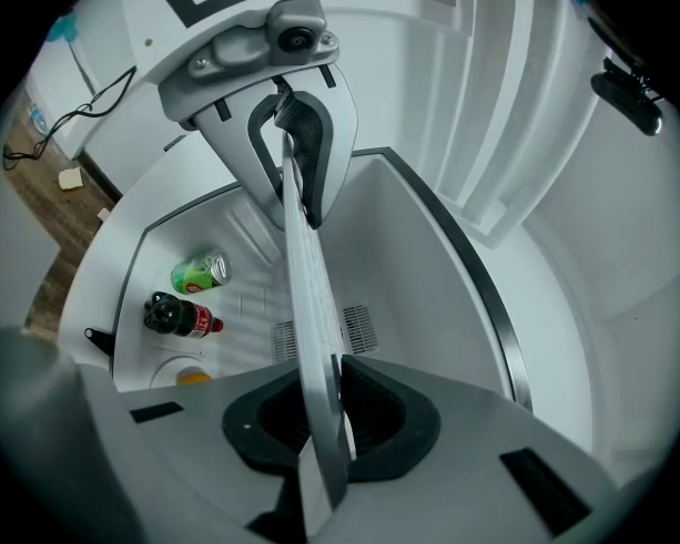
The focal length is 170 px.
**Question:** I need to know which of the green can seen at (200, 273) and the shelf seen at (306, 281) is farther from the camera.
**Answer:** I think the green can.

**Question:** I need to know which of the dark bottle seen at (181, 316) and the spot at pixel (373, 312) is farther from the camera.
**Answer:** I think the spot at pixel (373, 312).

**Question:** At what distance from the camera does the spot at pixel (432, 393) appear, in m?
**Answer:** It's about 0.056 m away.

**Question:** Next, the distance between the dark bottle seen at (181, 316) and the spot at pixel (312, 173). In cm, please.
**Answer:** I get 29.3 cm.

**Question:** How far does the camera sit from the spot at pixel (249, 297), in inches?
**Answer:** About 13.6 in from the camera.

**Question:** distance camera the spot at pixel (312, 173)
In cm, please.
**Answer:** About 10.3 cm from the camera.

